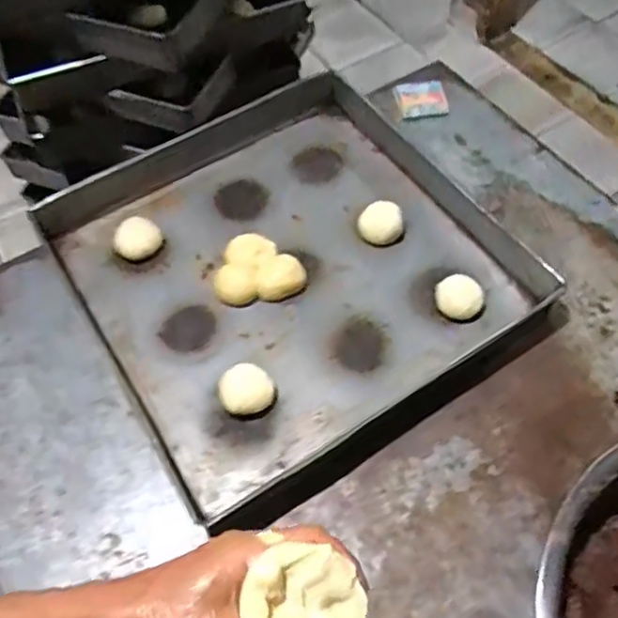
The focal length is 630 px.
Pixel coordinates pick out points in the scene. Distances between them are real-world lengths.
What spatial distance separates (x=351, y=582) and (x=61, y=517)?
0.377 metres

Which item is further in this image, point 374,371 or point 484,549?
point 374,371

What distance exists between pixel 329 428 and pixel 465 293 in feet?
0.707

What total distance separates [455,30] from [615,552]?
2.078 m

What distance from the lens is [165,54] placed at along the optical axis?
90.0cm

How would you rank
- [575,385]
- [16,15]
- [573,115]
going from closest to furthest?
1. [575,385]
2. [16,15]
3. [573,115]

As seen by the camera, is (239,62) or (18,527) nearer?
(18,527)

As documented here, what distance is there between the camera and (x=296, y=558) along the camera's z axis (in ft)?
1.198

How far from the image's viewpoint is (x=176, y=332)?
0.733 metres

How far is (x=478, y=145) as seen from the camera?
86.9 cm

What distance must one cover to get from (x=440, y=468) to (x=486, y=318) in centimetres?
18.4

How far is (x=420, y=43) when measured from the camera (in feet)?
7.613

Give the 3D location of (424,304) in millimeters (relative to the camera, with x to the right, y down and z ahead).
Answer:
(135, -5, 734)

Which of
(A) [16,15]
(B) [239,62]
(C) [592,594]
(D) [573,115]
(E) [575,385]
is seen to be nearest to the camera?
(C) [592,594]

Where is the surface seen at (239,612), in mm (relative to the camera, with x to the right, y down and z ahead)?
(-39, 169, 349)

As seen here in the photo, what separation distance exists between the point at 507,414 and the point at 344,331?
19.9cm

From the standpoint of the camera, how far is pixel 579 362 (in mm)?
690

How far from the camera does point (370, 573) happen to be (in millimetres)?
589

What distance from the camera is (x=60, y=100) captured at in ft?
3.361

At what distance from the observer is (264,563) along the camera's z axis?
14.14 inches

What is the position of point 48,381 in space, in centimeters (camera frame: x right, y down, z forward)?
(-29.3, 8.2, 70.7)

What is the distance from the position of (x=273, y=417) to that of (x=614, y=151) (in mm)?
1641

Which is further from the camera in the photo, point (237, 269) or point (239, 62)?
point (239, 62)
